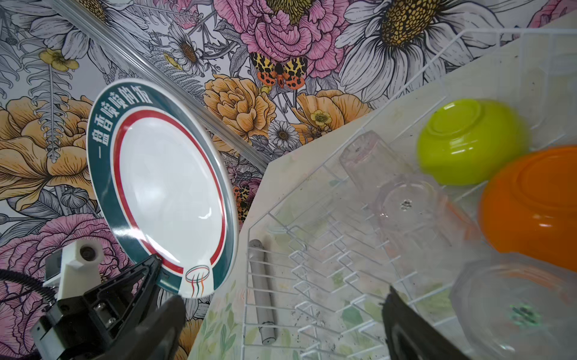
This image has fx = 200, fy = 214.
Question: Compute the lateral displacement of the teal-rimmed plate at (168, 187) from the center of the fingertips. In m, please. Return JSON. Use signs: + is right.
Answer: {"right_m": -0.113}

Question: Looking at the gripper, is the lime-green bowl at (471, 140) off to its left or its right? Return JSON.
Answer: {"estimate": "right"}

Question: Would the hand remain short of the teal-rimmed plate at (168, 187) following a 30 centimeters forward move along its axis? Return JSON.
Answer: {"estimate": false}

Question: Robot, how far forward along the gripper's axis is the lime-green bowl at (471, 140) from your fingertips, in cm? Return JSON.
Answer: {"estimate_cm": 15.9}

